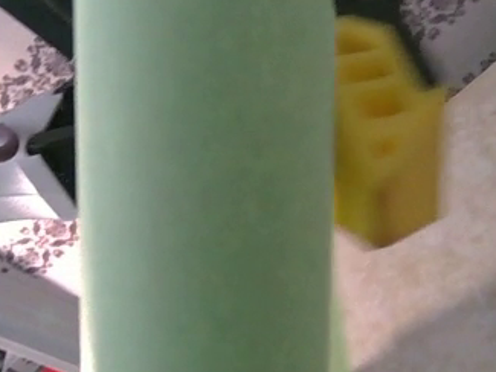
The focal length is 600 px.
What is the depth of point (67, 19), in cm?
24.9
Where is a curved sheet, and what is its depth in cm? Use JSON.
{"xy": [200, 163], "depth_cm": 4.9}
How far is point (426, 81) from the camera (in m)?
0.144
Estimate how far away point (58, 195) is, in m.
0.318
